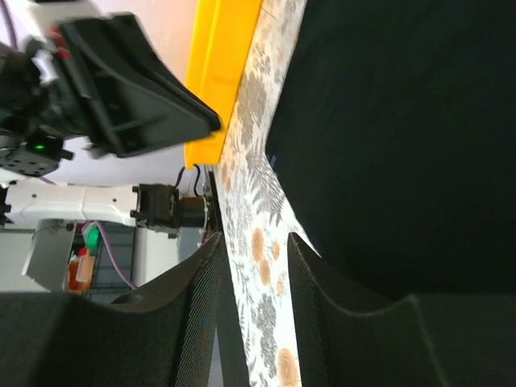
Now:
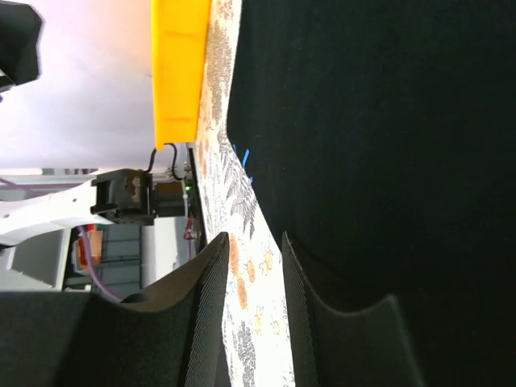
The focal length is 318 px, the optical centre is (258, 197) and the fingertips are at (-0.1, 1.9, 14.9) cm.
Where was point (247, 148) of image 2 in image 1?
[274, 156]
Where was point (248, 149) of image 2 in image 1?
[275, 156]
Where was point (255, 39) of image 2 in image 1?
[295, 88]
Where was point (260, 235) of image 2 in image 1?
[286, 220]
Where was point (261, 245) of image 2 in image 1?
[287, 228]
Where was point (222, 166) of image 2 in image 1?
[249, 178]
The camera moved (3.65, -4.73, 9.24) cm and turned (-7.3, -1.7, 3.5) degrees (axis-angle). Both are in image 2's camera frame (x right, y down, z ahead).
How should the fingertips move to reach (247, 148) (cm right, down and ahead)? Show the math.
Match in image 1: (274, 156)
Lens distortion: small
With the camera's turn undone = (274, 156) rotated by (7.3, 1.7, -3.5) degrees = (280, 113)
Parallax in y = 113 - 148 = -35 px
Pixels from centre = 113 - 197 = -84 px
Depth = (focal length · move down - pixels from centre · move ahead) / parallax = (318 · (-4.73) - (-84) · 9.24) / (-35) = (-1504.14 - (-776.16)) / (-35) = -727.98 / (-35) = 20.8 cm
Right of the camera = (x - centre x) · depth / focal length = (247 - 258) · 20.8 / 318 = -0.7 cm
Down from the camera = (y - centre y) · depth / focal length = (148 - 197) · 20.8 / 318 = -3.2 cm
From the fingertips = (right, down, depth) - fingertips = (-0.7, -3.2, 20.8) - (-0.1, 1.9, 14.9) = (-0.6, -5.1, 5.9) cm
Would the fingertips close on that exact spot? no
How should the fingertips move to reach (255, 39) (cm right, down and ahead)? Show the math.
Match in image 1: (295, 88)
Lens distortion: small
With the camera's turn undone = (295, 88) rotated by (7.3, 1.7, -3.5) degrees = (298, 37)
Parallax in x = 298 - 255 = 43 px
Pixels from centre = 298 - 258 = 40 px
Depth = (focal length · move right - pixels from centre · move ahead) / parallax = (318 · 3.65 - 40 · 9.24) / 43 = (1160.7 - 369.6) / 43 = 791.1 / 43 = 18.4 cm
Right of the camera = (x - centre x) · depth / focal length = (255 - 258) · 18.4 / 318 = -0.2 cm
Down from the camera = (y - centre y) · depth / focal length = (39 - 197) · 18.4 / 318 = -9.1 cm
From the fingertips = (right, down, depth) - fingertips = (-0.2, -9.1, 18.4) - (-0.1, 1.9, 14.9) = (-0.1, -11.0, 3.5) cm
Would the fingertips close on that exact spot? no
